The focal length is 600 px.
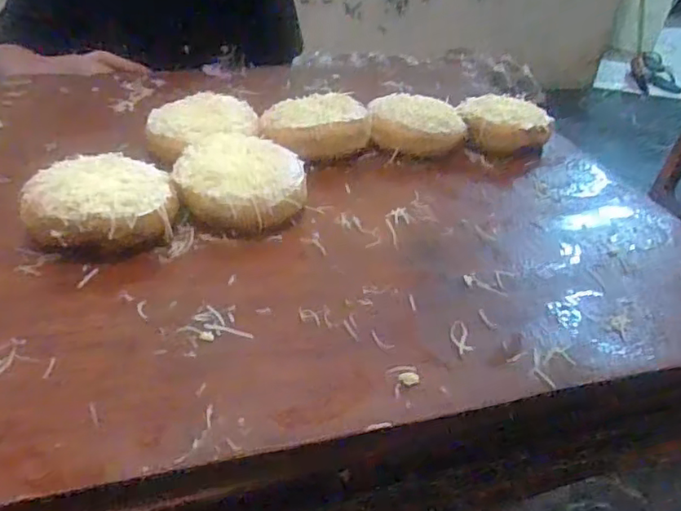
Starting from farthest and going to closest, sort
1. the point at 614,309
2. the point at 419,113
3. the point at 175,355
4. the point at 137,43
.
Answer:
the point at 137,43 → the point at 419,113 → the point at 614,309 → the point at 175,355

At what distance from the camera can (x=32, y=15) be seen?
103.9 cm

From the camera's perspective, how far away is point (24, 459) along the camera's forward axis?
27.2cm

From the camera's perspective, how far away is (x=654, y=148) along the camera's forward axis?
1.84m

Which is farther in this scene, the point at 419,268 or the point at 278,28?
the point at 278,28

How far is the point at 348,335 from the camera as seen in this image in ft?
1.17

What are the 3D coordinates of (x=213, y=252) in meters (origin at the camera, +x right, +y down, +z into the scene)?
(-0.088, -0.002, 0.415)

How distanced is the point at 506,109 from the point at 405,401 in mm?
385

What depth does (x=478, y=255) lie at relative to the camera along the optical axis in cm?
43.8

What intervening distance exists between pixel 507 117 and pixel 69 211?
410mm

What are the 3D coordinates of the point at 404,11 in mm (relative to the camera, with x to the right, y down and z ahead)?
(241, -913, 2236)

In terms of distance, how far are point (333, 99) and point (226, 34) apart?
2.126 ft

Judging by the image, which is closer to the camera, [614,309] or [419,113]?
[614,309]

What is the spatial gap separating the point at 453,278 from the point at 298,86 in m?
0.39

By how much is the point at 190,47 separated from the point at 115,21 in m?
0.14

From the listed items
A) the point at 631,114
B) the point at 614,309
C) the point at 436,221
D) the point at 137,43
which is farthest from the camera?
the point at 631,114

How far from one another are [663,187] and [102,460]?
1.40 m

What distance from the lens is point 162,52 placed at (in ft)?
3.62

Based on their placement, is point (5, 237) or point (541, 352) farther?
point (5, 237)

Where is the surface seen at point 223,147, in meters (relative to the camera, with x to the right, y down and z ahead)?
(-0.091, -0.084, 0.467)

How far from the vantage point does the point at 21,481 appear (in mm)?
264

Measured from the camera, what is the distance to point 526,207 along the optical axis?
510mm

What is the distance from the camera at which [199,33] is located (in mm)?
1106
